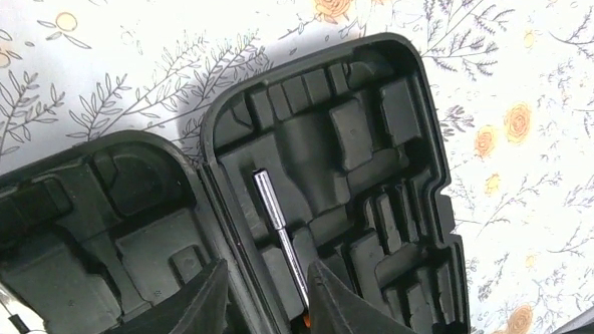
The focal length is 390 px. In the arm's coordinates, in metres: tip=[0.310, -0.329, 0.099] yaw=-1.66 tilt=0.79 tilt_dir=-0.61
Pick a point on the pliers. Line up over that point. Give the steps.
Pliers: at (15, 321)
Spot straight below the gripper: (219, 235)
Gap right in the image ≈ -0.093 m
Gap up in the image ≈ -0.031 m
Image right, in the arm's axes = (cos(yaw), sin(yaw)) = (cos(-1.66), sin(-1.66)) = (-0.089, -0.996)
Image up, in the arm's axes = (-sin(yaw), cos(yaw)) = (0.996, -0.089)
Move = gap right × image right + gap up × image up = -0.093 × (-0.089, -0.996) + (-0.031) × (0.996, -0.089) = (-0.023, 0.095) m
Target = tip + move = (0.310, -0.329) + (-0.023, 0.095) = (0.287, -0.234) m
Length of the move = √((-0.023)² + 0.095²) = 0.098 m
Already lined up (within 0.02 m)? 0.098 ≥ 0.02, so no
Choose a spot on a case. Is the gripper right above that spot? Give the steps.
Case: at (99, 229)
Spot straight below the gripper: (219, 235)
Gap right in the image ≈ -0.054 m
Gap up in the image ≈ 0.006 m
Image right, in the arm's axes = (cos(yaw), sin(yaw)) = (cos(-1.66), sin(-1.66)) = (-0.089, -0.996)
Image up, in the arm's axes = (-sin(yaw), cos(yaw)) = (0.996, -0.089)
Move = gap right × image right + gap up × image up = -0.054 × (-0.089, -0.996) + 0.006 × (0.996, -0.089) = (0.011, 0.053) m
Target = tip + move = (0.310, -0.329) + (0.011, 0.053) = (0.321, -0.276) m
Length of the move = √(0.011² + 0.053²) = 0.054 m
Lined up (within 0.02 m)? 0.054 ≥ 0.02, so no
